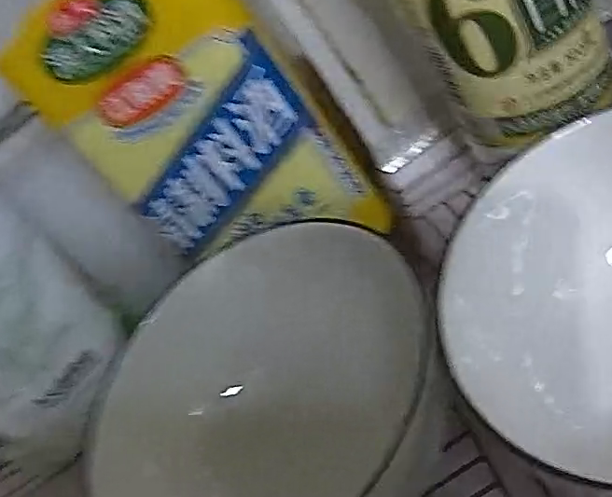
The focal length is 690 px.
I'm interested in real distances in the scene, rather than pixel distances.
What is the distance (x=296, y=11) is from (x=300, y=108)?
0.090m

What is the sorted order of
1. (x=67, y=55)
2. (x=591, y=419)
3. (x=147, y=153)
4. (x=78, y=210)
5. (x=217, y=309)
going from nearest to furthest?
(x=591, y=419)
(x=67, y=55)
(x=147, y=153)
(x=217, y=309)
(x=78, y=210)

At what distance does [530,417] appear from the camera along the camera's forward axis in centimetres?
15.4

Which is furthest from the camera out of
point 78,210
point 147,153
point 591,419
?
point 78,210

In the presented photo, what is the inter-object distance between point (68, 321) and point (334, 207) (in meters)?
0.119

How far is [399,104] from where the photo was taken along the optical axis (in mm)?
316

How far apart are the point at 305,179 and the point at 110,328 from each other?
0.371ft

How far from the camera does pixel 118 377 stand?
22.8 centimetres

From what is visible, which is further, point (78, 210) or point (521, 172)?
point (78, 210)

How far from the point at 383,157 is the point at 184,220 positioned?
0.123 metres

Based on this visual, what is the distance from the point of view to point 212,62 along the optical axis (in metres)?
0.198

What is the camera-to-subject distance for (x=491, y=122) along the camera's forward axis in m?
0.239

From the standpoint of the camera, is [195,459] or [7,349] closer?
[195,459]

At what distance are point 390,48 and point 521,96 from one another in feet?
0.300

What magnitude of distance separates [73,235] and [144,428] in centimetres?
11.4

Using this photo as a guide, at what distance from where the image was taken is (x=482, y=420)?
14.1 cm

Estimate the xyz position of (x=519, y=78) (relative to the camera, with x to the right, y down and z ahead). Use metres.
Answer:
(0.069, -0.058, 0.218)

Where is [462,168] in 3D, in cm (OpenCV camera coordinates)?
(6.8, -3.7, 30.2)

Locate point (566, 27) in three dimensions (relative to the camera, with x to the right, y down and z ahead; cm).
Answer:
(8.3, -7.5, 20.8)

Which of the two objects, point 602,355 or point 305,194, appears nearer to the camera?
point 602,355

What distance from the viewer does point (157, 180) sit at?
0.730 ft

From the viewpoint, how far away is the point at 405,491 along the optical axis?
16.0cm

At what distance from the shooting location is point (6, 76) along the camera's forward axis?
7.87 inches
